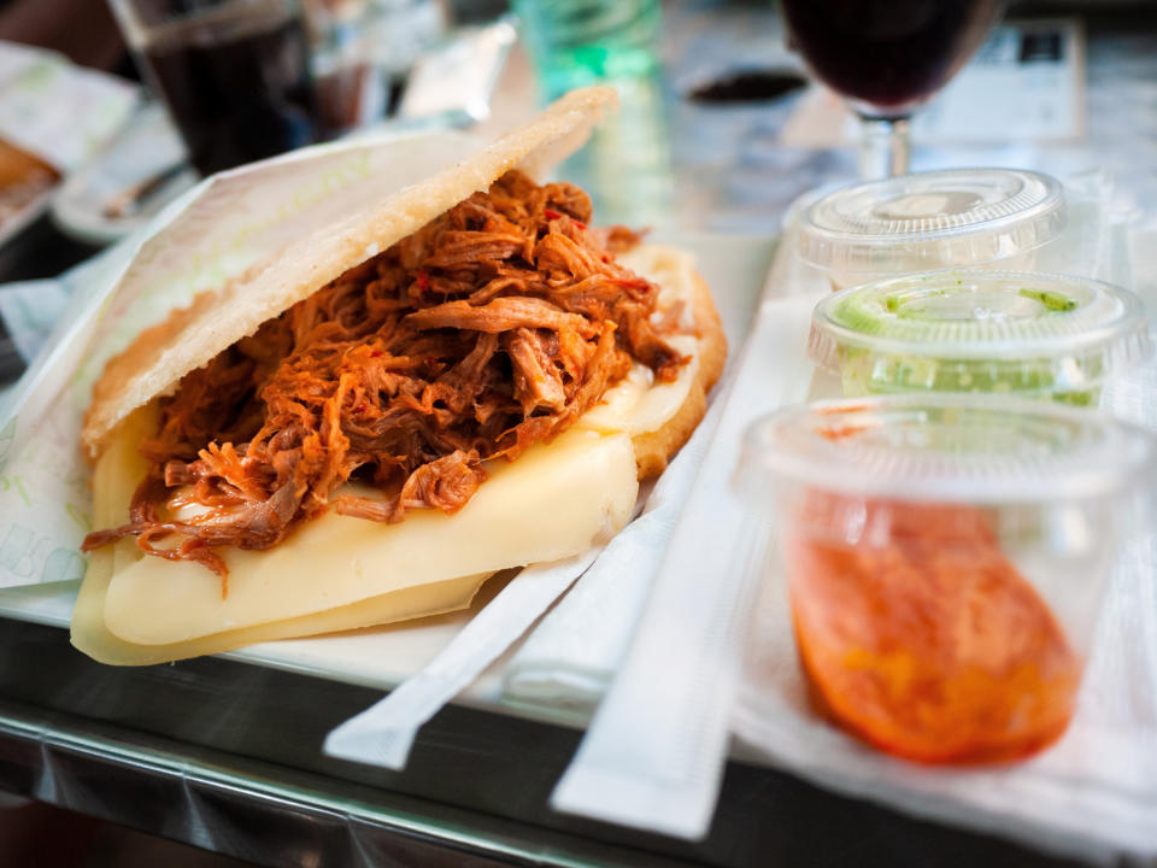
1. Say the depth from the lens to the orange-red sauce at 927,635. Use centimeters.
17.3 cm.
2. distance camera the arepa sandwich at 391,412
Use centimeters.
24.5 cm.
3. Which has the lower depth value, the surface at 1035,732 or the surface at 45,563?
The surface at 1035,732.
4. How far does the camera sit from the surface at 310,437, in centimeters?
23.9 cm.
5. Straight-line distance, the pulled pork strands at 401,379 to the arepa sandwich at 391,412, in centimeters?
0.8 cm.
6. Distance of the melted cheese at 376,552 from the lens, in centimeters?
23.4 cm.
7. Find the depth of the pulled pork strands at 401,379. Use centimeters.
24.9 cm.
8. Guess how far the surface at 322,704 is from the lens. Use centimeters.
23.3 cm.
